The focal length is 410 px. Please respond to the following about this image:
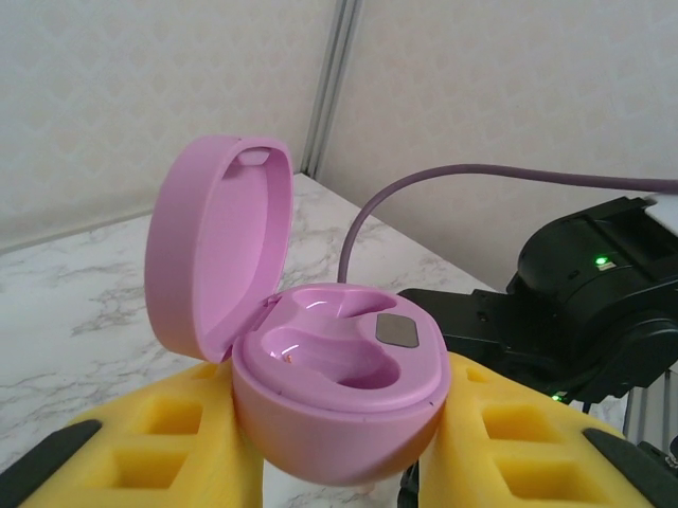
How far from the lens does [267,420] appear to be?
7.0 cm

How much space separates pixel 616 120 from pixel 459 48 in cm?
27.1

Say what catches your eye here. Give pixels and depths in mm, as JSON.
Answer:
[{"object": "pink charging case", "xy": [334, 393], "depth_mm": 68}]

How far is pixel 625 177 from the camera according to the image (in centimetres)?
61.2

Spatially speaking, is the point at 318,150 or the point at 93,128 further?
the point at 318,150

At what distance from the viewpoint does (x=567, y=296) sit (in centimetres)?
20.3

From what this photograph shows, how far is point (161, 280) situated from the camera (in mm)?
80

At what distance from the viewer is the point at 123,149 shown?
23.28 inches

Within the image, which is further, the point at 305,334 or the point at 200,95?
the point at 200,95

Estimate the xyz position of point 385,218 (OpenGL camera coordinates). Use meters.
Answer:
(0.104, 0.075, -0.900)

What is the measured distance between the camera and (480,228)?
2.542ft

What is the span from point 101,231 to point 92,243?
0.030 metres

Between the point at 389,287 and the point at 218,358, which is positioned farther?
the point at 389,287

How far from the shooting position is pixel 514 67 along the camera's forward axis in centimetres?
65.6

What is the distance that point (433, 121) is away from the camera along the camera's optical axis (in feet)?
2.514

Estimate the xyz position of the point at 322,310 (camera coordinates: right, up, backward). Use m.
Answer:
(-0.004, -0.015, -0.105)

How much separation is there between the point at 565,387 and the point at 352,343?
0.176m

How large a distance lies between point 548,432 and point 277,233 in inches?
3.71
